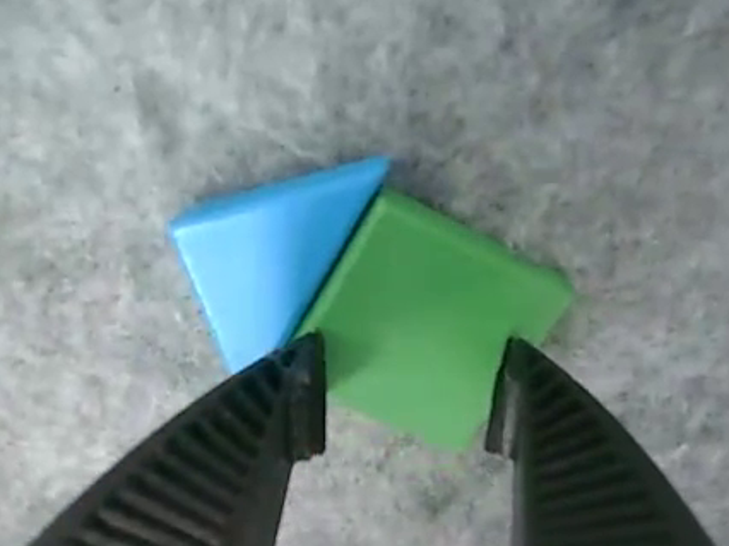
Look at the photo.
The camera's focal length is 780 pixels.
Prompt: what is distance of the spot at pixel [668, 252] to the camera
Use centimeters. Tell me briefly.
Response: It's roughly 11.9 cm from the lens.

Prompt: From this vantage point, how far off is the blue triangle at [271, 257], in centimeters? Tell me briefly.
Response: Close to 11.6 cm.

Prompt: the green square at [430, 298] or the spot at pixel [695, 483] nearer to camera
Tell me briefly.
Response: The green square at [430, 298] is closest.

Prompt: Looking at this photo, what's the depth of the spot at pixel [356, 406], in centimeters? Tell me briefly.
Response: About 12.6 cm from the camera.

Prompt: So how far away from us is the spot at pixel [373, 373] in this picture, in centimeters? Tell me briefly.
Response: Roughly 12.3 cm from the viewpoint.

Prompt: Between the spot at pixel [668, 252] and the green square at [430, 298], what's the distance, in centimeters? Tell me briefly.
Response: About 3.7 cm.

